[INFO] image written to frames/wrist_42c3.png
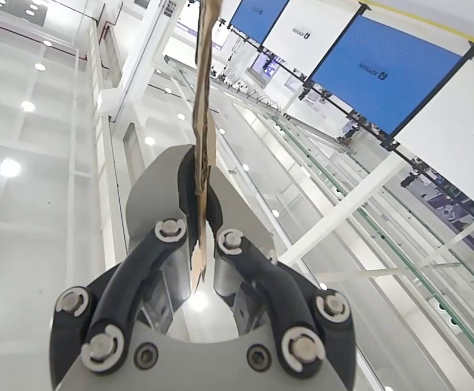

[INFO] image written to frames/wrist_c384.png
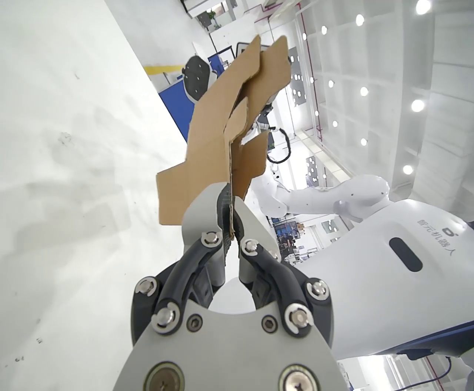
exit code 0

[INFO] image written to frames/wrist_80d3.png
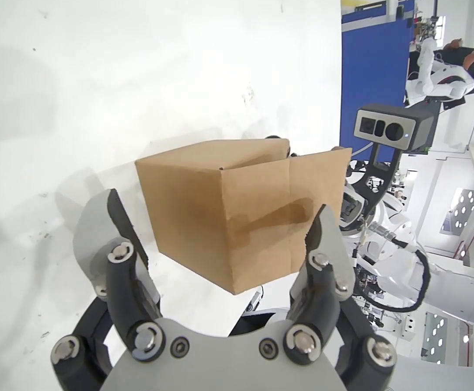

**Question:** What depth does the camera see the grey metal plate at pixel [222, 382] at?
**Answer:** 0.05 m

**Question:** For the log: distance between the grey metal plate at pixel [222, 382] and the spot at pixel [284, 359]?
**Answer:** 0.02 m

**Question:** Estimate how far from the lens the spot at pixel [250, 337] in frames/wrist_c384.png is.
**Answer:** 0.06 m

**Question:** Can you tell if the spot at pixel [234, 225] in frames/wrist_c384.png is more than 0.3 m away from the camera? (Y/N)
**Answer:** N

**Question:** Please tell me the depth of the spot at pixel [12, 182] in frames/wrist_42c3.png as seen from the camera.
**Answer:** 4.09 m

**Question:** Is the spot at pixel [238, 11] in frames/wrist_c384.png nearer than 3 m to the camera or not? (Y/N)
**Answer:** N

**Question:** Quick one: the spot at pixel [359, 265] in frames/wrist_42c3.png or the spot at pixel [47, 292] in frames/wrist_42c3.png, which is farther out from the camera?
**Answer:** the spot at pixel [359, 265] in frames/wrist_42c3.png

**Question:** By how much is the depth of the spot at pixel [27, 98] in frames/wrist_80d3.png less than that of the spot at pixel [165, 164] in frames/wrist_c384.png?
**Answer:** 0.38 m

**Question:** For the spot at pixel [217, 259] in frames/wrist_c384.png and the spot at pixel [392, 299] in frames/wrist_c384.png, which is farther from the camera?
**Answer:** the spot at pixel [392, 299] in frames/wrist_c384.png

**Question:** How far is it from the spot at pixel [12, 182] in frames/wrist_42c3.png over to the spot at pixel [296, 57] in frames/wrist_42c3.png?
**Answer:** 5.12 m

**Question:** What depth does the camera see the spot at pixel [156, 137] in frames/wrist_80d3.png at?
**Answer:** 0.16 m

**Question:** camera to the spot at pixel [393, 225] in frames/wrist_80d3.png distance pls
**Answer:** 0.29 m

